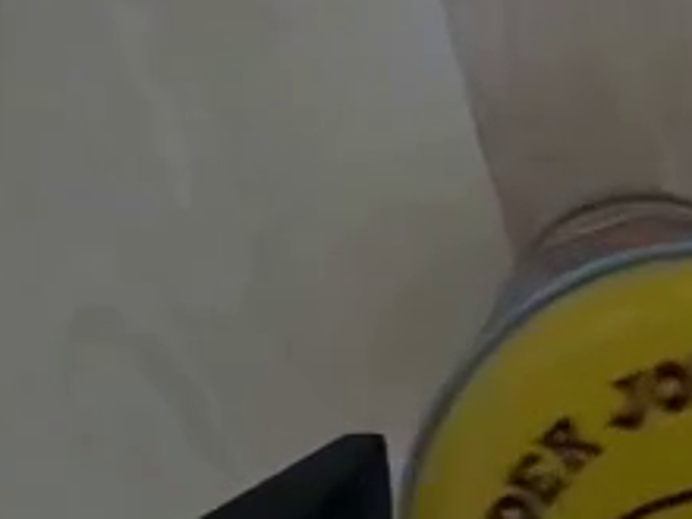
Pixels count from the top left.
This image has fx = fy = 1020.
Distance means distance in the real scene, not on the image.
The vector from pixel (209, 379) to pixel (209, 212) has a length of 3.1 centimetres.
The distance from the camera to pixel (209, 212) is 19.4 centimetres.
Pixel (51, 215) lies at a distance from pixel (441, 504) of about 13.8 centimetres.
